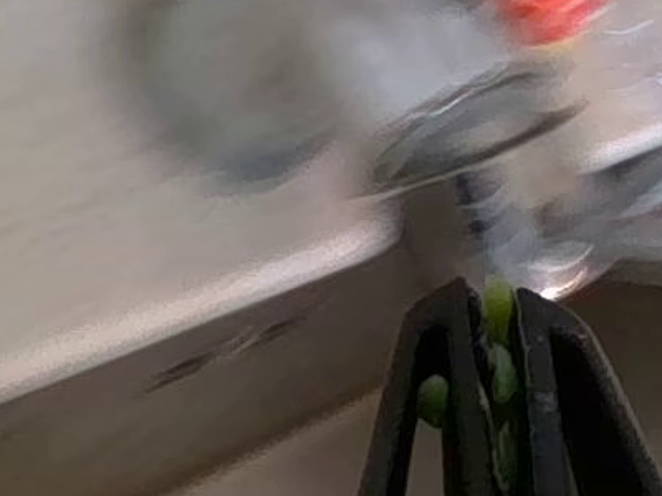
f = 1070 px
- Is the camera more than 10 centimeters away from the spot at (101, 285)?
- yep
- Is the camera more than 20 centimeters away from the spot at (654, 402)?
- yep
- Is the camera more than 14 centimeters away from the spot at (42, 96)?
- yep
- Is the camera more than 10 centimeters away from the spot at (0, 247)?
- yep
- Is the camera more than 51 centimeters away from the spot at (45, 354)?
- nope
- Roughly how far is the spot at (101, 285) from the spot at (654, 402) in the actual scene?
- about 29.6 centimeters
